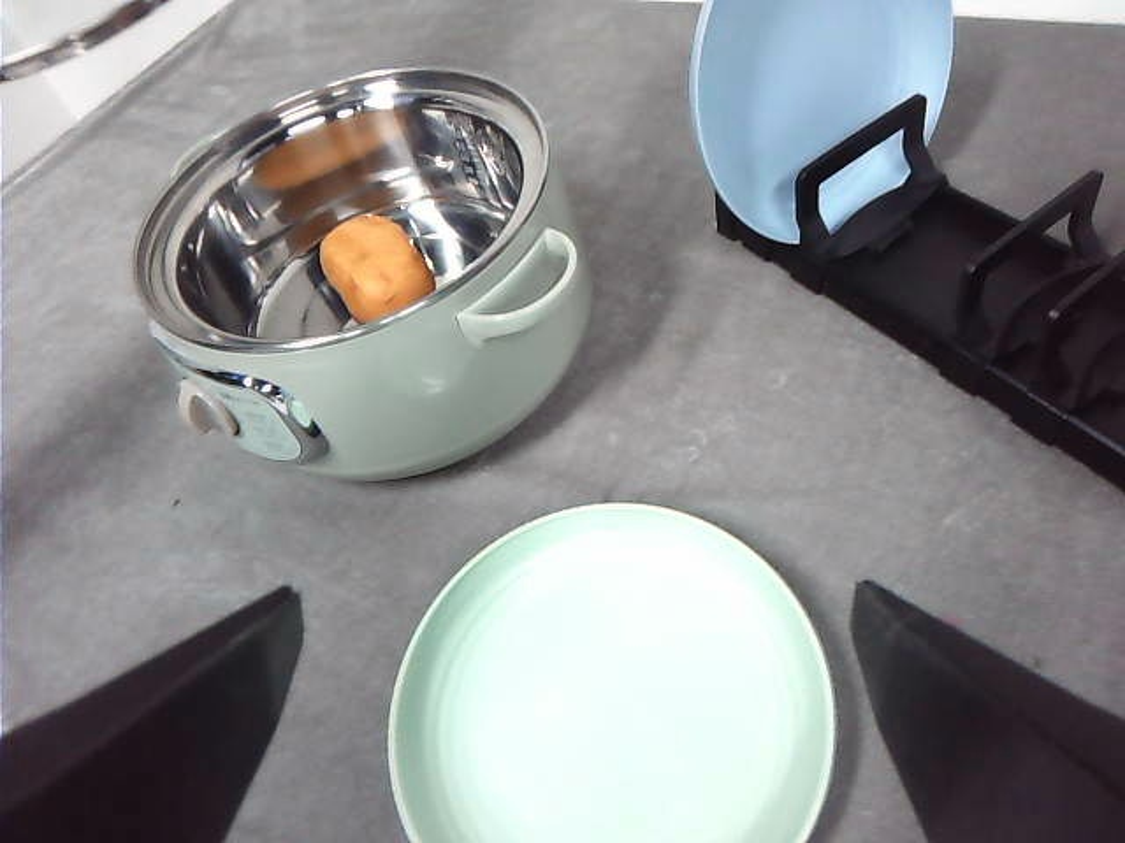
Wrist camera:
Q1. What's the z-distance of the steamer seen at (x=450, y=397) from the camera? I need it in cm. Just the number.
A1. 41.5

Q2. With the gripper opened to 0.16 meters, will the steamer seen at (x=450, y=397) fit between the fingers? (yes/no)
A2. no

